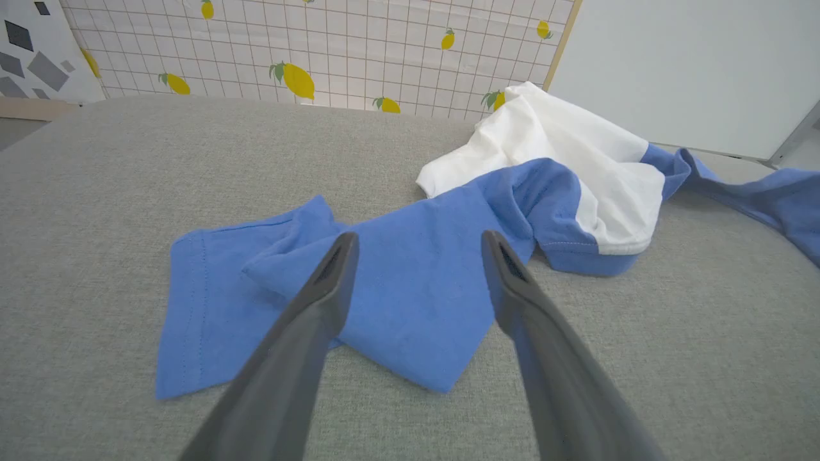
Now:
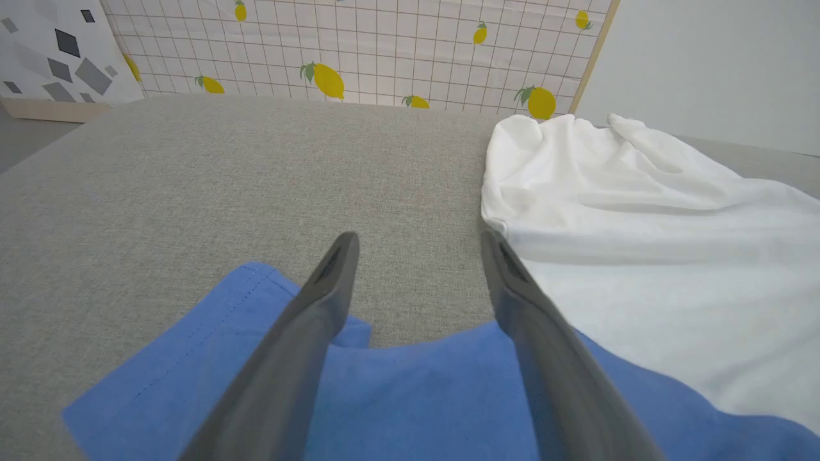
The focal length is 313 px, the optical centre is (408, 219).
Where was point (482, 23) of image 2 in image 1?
[449, 29]
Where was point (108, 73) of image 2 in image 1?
[64, 68]
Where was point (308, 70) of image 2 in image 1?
[278, 70]
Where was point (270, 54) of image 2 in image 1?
[238, 53]
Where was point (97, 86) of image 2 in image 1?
[52, 81]
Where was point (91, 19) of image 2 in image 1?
[46, 12]
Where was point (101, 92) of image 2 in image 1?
[56, 88]
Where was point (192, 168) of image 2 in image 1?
[165, 170]
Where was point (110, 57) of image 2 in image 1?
[67, 52]
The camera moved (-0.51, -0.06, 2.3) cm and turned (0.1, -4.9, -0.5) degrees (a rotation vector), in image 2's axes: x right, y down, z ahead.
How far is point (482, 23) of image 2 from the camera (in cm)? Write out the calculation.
In image 1: (449, 29)
Lens distortion: small
Without the rotation = (449, 29) rotated by (-0.1, 4.9, 0.5) degrees = (478, 27)
Shift in x = 478 - 482 = -4 px, too small to triangulate
Estimated depth ≈ 74.8 cm
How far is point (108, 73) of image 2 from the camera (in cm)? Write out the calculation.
In image 1: (64, 68)
Lens distortion: too large to triangulate
Estimated depth ≈ 87.1 cm
